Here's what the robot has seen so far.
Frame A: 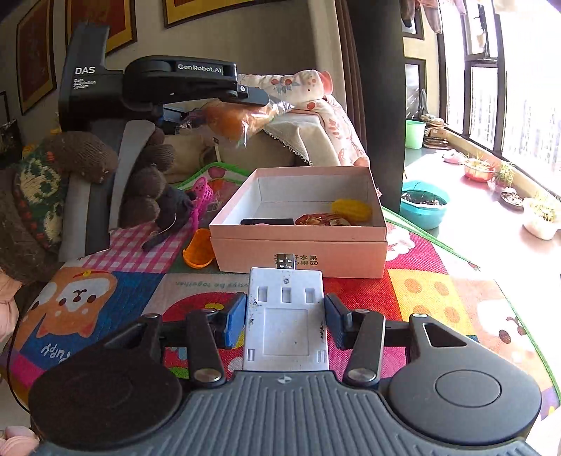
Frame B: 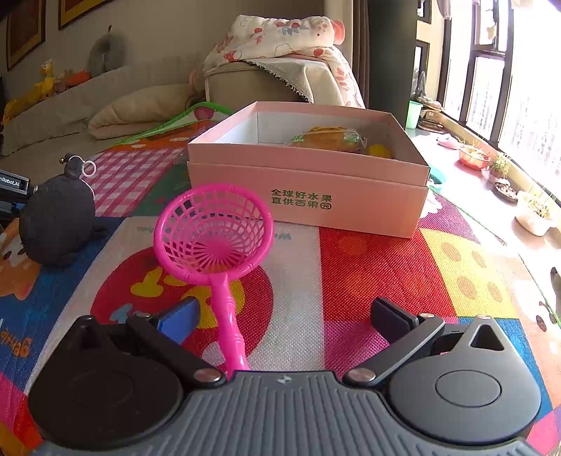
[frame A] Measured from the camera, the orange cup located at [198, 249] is 339 millimeters away.
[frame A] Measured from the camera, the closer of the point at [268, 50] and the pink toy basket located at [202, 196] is the pink toy basket located at [202, 196].
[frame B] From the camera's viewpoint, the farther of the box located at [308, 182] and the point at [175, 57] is the point at [175, 57].
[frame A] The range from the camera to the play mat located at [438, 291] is 261 millimeters.
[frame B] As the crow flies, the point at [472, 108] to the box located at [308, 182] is 3162 millimeters.
